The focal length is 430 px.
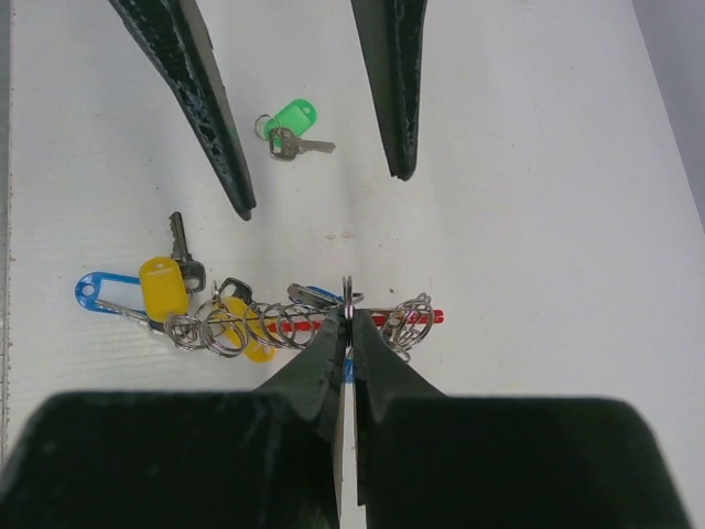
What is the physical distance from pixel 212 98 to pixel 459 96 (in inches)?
13.81

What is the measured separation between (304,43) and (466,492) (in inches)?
14.59

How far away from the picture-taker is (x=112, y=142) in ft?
0.860

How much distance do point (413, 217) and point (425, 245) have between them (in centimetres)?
2.4

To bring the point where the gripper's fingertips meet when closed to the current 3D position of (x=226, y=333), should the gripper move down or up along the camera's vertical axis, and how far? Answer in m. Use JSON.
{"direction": "down", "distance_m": 0.021}

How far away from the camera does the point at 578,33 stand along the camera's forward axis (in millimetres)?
520

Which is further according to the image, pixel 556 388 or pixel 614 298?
pixel 614 298

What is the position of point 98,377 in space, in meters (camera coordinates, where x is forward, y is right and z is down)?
(0.231, -0.139, 0.060)

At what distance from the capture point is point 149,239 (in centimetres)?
25.8

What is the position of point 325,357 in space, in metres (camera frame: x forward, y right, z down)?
(0.098, -0.007, 0.021)

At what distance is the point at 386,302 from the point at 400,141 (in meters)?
0.207

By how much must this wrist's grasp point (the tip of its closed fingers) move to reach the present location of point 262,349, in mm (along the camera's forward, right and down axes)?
(115, -55, 33)

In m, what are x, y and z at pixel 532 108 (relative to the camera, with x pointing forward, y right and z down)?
(0.445, 0.187, -0.166)

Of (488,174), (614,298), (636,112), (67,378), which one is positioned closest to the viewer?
(67,378)

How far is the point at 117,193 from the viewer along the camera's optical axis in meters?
0.256

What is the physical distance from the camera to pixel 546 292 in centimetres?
38.9

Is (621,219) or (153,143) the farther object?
(621,219)

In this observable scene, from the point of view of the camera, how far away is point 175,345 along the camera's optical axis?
0.249 metres

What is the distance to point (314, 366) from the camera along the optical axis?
93mm

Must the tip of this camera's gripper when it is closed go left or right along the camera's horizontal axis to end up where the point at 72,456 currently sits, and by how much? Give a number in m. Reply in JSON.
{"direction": "left", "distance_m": 0.019}

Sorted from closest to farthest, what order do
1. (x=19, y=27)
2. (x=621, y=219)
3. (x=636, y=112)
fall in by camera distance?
(x=19, y=27)
(x=621, y=219)
(x=636, y=112)

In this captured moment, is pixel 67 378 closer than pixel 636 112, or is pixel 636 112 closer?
pixel 67 378

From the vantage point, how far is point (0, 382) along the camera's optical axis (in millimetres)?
214

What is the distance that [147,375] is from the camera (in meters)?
0.240

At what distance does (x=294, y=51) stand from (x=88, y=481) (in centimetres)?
35.9

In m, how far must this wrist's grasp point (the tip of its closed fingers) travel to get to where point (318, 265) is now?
0.154

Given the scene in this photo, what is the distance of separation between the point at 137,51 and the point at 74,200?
112 mm
